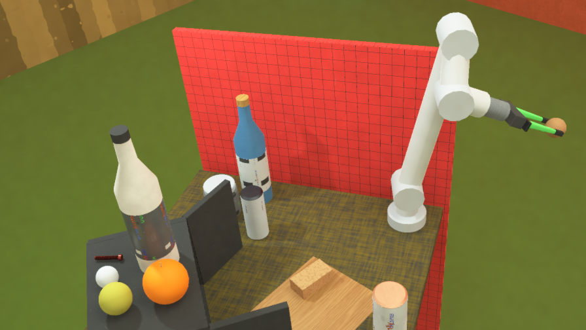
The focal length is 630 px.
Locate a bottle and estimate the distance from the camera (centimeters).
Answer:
[141,204], 106.3 centimeters

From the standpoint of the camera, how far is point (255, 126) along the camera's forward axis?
59.07 inches

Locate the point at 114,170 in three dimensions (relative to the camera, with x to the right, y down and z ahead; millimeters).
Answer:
(-819, 25, 2882)

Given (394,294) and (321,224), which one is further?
(321,224)

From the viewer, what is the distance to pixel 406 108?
1.45 m

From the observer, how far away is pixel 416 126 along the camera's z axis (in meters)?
1.34

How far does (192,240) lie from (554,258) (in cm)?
146.2

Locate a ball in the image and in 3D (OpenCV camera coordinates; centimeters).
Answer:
(106, 275), at (-33.3, 19.8, 112.7)

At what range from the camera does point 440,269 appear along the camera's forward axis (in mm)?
1726

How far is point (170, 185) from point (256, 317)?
175.7 centimetres

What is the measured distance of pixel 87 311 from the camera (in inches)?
43.76

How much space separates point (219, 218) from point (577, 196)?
168.0 cm

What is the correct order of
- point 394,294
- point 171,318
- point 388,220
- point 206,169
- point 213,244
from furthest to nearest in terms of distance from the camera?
point 206,169
point 388,220
point 213,244
point 394,294
point 171,318

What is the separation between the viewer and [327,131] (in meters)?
1.57

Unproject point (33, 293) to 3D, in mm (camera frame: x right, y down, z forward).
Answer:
(-959, 472, 2323)

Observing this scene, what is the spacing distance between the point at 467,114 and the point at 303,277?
48.6 centimetres

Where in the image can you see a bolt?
[110, 257]

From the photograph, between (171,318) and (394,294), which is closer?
(171,318)

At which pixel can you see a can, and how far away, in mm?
[254, 212], 1453 mm

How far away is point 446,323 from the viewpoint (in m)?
2.05

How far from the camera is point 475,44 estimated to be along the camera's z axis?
118.8 centimetres
